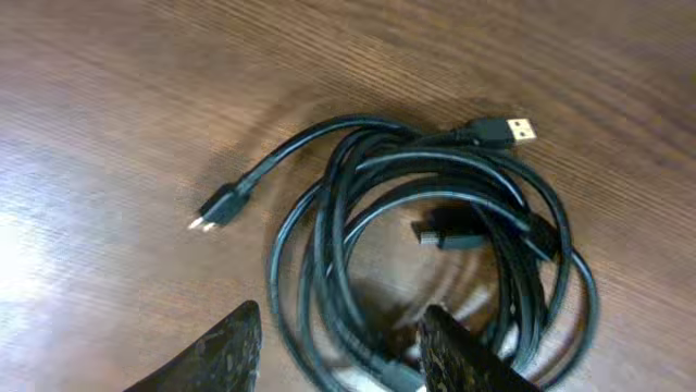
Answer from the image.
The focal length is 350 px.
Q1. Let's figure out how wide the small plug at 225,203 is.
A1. 1.4 centimetres

